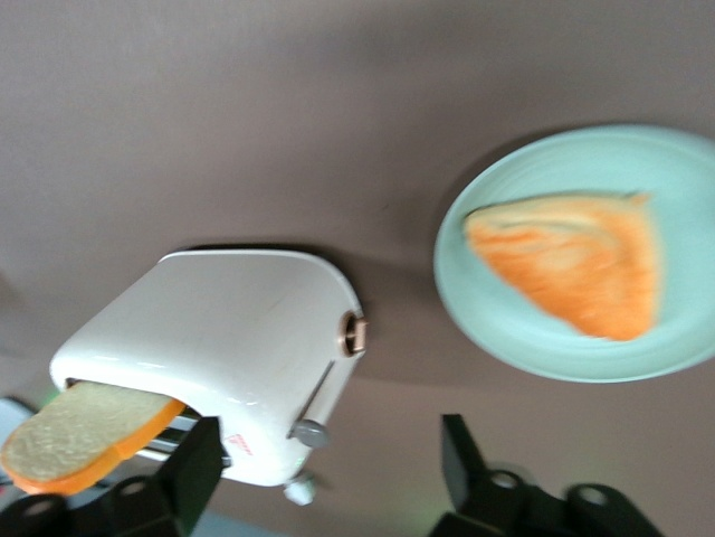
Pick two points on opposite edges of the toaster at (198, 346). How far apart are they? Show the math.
True span: about 22.1 cm
Opposite edges: (92, 319), (343, 385)
Span in the image = sqrt((343 - 92)^2 + (385 - 319)^2) = 260 px
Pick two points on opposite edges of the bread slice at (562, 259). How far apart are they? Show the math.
True span: about 8.2 cm
Opposite edges: (562, 196), (562, 318)
Span in the image = 318 - 196 = 122 px
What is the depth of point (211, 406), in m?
0.28
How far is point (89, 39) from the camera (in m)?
0.35
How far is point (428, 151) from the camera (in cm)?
30.3
